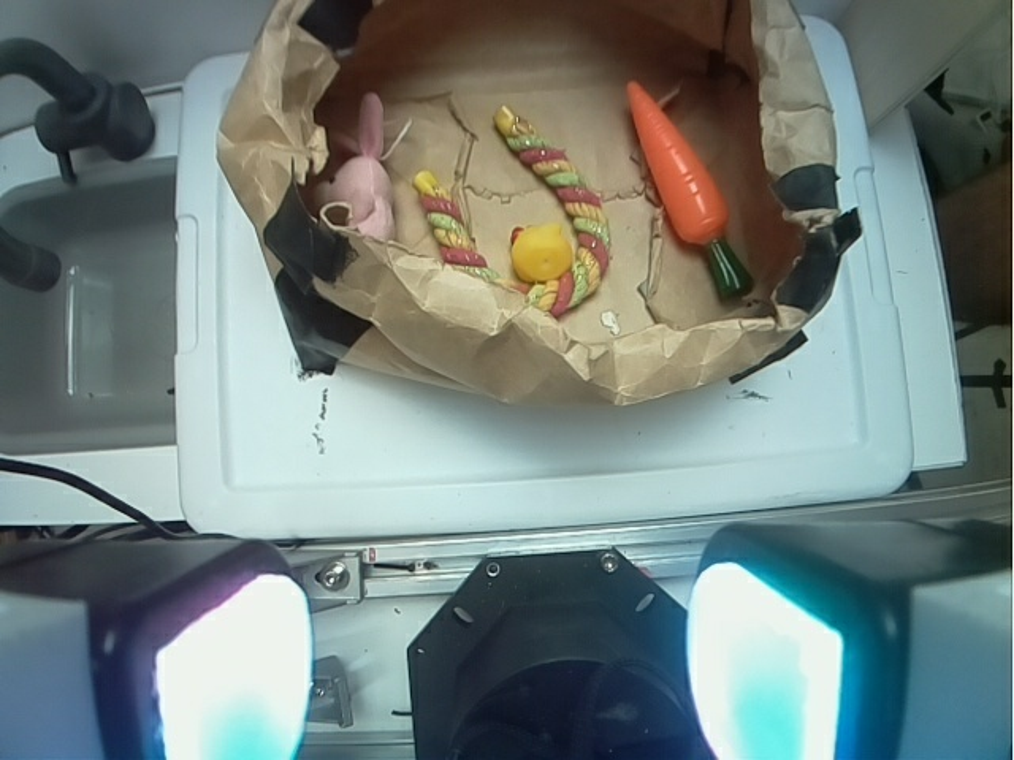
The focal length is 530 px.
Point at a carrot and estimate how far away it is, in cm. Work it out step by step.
Position in the image: (682, 178)
Edges: (632, 83), (738, 296)
Size in the image = √((738 − 632)² + (296 − 83)²) = 238 px
Actual size ≈ 13.2 cm
Depth = focal length × actual size ÷ size in the image = 530 × 13.2 ÷ 238 = 29.4 cm
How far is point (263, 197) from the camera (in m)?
0.196
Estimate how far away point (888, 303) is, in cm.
29.0
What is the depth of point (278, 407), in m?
0.297
